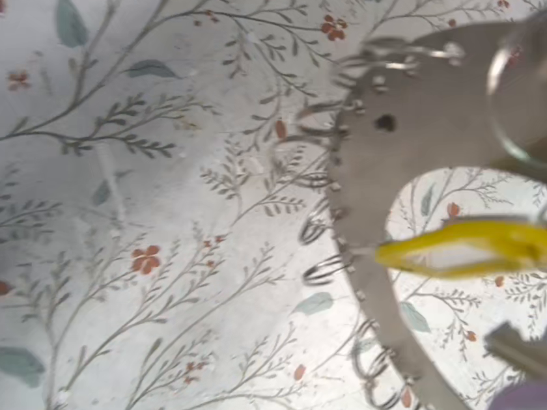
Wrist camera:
* **farther target (the spot at (x=27, y=280), the spot at (x=463, y=10)):** The spot at (x=463, y=10).
* **further back: the spot at (x=159, y=356) or the spot at (x=273, y=61):** The spot at (x=273, y=61).
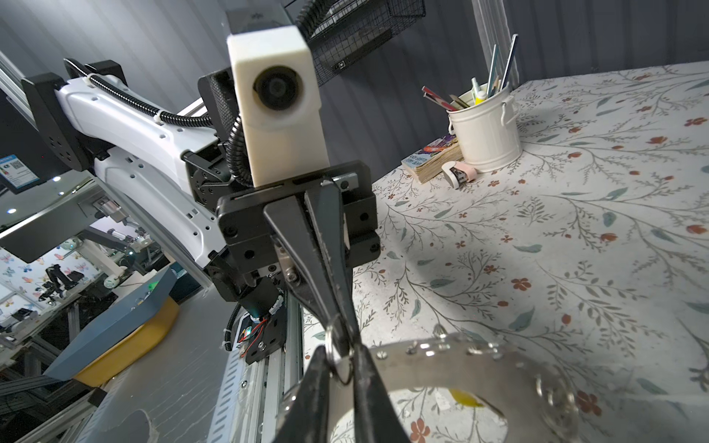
* **farther target (the spot at (x=476, y=31), the spot at (x=109, y=342)):** The spot at (x=476, y=31).
* **further back: the spot at (x=252, y=291) or the spot at (x=575, y=223):** The spot at (x=252, y=291).
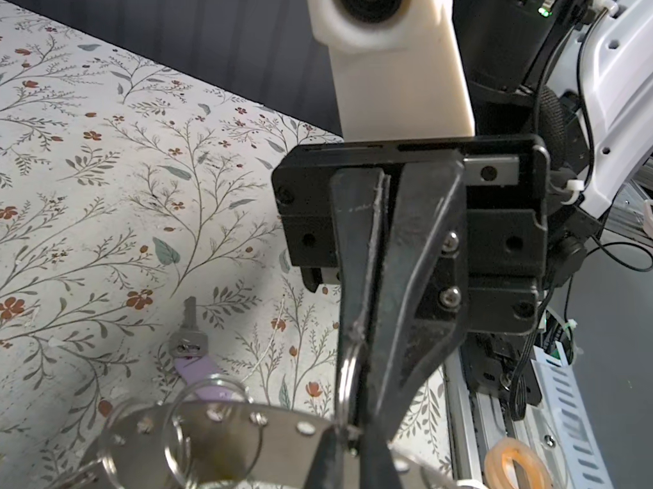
* **farther target (the spot at (x=289, y=375), the spot at (x=198, y=82)):** The spot at (x=198, y=82).
* **further back: the spot at (x=85, y=386) or the spot at (x=632, y=232):** The spot at (x=632, y=232).
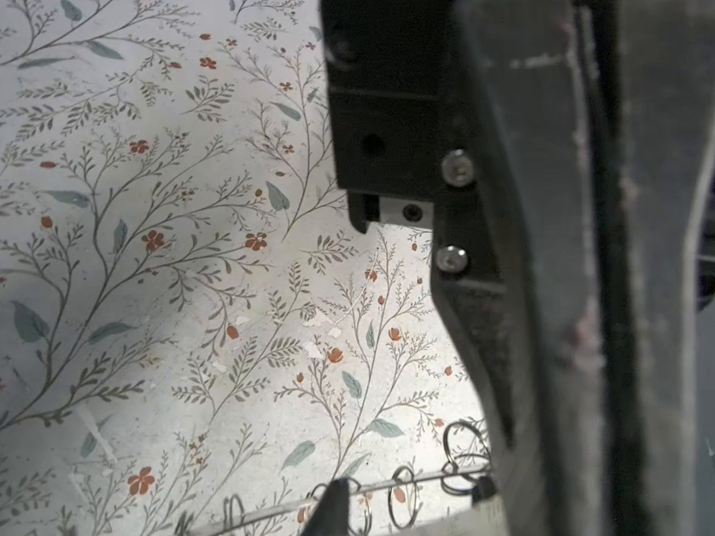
* **farther target (the spot at (x=69, y=371), the spot at (x=411, y=385)):** The spot at (x=411, y=385).
* **further back: the spot at (x=216, y=298) or the spot at (x=243, y=507):** The spot at (x=216, y=298).
